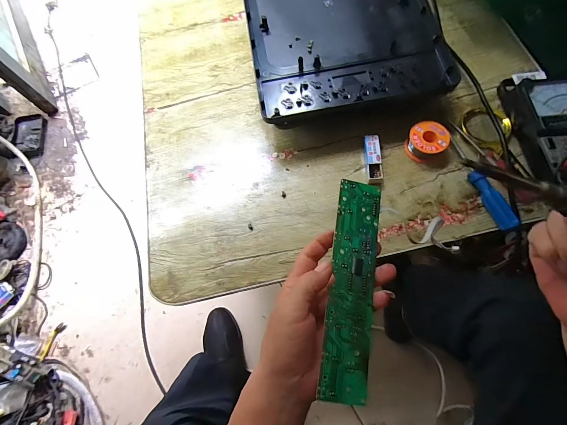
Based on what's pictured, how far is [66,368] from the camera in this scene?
0.808 m

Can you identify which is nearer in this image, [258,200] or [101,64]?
[258,200]

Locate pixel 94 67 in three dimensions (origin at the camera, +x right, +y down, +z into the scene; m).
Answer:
(-0.790, -0.605, 1.220)

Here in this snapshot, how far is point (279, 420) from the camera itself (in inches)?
9.97

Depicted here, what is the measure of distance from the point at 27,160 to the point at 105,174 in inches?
11.52

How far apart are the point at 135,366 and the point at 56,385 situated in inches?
8.21

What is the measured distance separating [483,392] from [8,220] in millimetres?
1305

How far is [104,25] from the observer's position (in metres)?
1.334

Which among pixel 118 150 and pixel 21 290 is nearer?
pixel 21 290

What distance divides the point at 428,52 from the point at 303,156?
0.795ft

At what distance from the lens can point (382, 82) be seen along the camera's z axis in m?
0.435

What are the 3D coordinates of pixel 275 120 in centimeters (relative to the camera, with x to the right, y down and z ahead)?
(-1.2, -13.5, 42.8)

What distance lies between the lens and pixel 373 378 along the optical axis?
76.1cm

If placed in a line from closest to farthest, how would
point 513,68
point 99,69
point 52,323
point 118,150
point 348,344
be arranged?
1. point 348,344
2. point 513,68
3. point 52,323
4. point 118,150
5. point 99,69

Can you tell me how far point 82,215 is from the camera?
98.7 centimetres

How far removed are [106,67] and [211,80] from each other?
0.981 metres

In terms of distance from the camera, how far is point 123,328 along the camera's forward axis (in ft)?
2.764

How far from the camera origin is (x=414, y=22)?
1.497ft

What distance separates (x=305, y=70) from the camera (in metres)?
0.453

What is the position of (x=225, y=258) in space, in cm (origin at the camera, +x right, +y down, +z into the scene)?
(-8.1, 6.5, 41.3)

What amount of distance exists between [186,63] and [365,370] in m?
0.584

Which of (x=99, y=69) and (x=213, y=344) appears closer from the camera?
(x=213, y=344)

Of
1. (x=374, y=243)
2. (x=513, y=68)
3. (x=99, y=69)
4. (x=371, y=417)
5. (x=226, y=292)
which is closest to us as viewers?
(x=374, y=243)
